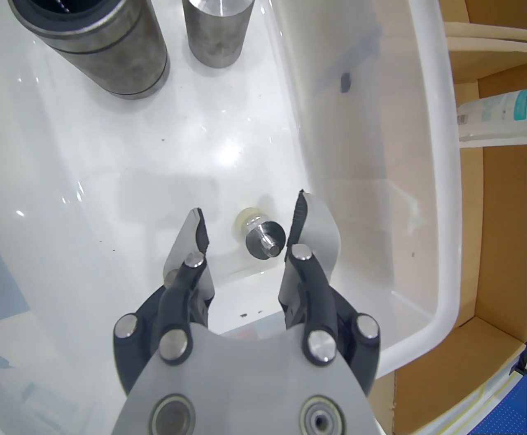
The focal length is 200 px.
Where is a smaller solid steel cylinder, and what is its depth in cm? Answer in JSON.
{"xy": [218, 28], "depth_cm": 9.9}
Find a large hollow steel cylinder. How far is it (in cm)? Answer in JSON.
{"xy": [102, 45], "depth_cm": 7.8}
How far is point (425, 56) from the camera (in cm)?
6.2
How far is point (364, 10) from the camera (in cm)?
7.5
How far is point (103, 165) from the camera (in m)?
0.13
